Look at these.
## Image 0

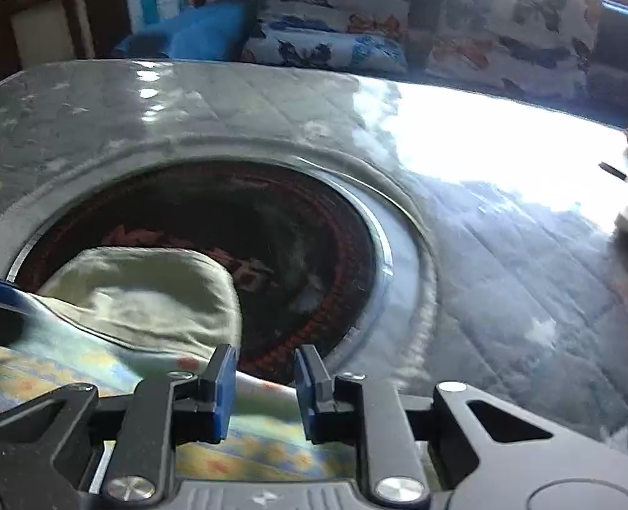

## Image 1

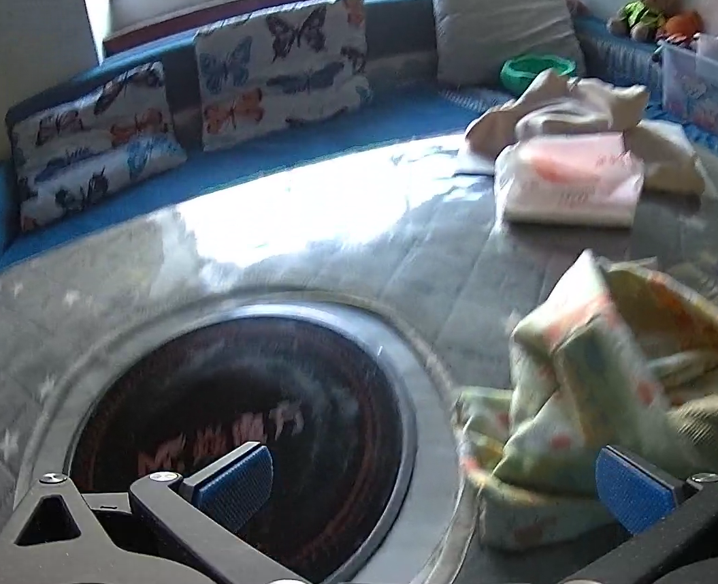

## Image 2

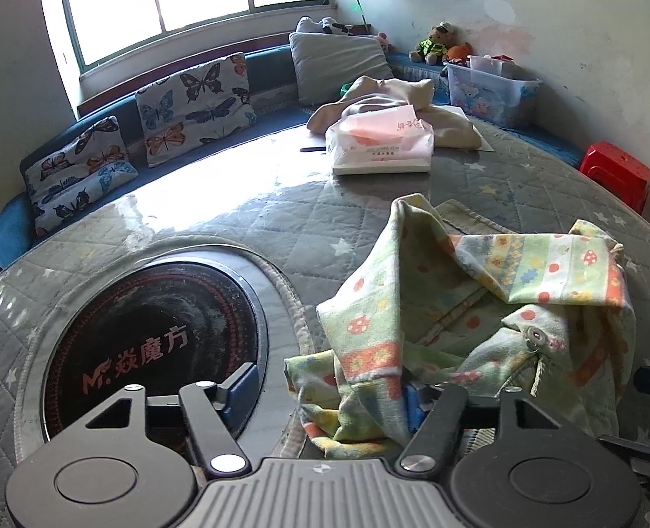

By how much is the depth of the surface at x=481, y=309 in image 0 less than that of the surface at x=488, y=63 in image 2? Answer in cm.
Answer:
101.5
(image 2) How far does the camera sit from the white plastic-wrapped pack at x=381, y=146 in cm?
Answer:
37.8
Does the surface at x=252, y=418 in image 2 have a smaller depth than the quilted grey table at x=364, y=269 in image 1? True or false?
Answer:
True.
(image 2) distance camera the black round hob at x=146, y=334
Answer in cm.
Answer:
25.9
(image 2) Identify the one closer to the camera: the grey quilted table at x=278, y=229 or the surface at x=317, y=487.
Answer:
surface at x=317, y=487
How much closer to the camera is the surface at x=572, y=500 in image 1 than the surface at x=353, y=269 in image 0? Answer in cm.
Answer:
5.7
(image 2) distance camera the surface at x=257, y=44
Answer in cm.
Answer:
204.5
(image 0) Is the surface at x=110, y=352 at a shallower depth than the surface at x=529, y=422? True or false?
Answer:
False.
